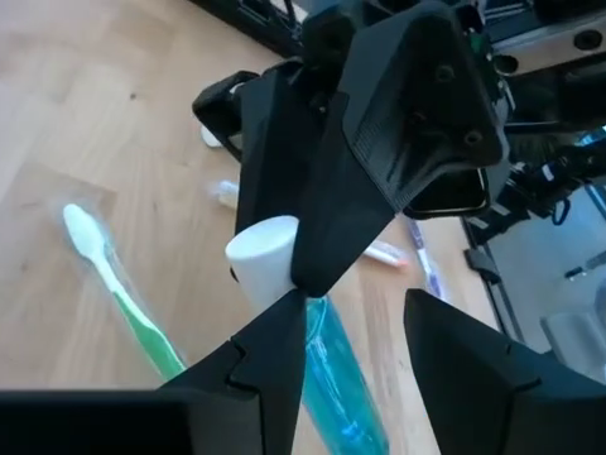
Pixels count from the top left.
Question: Cutting a strip off one side of this photo to lose the white cap seen at (259, 248) but keep the toothbrush seen at (89, 238), which side should I cut, right or left?
[A] left
[B] right
Answer: B

Question: To make more packing room between the gripper and the toothbrush seen at (89, 238), which direction should the toothbrush seen at (89, 238) be pushed, as seen from the camera, right or left?
[A] right
[B] left
Answer: B

Question: After exchanging the positions of the white cap seen at (259, 248) and the toothbrush seen at (89, 238), would the camera see the toothbrush seen at (89, 238) as the more distant of the two?
[A] no
[B] yes
Answer: A

